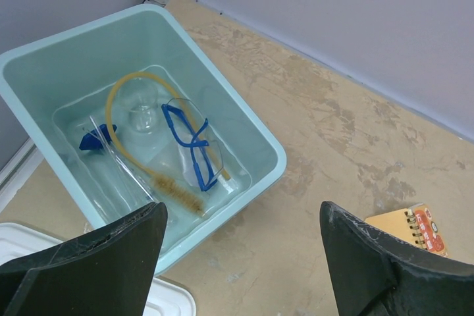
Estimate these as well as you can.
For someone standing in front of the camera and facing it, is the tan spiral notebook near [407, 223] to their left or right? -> Left
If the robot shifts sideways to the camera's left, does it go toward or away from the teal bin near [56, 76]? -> Toward
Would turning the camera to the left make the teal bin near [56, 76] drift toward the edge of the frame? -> No
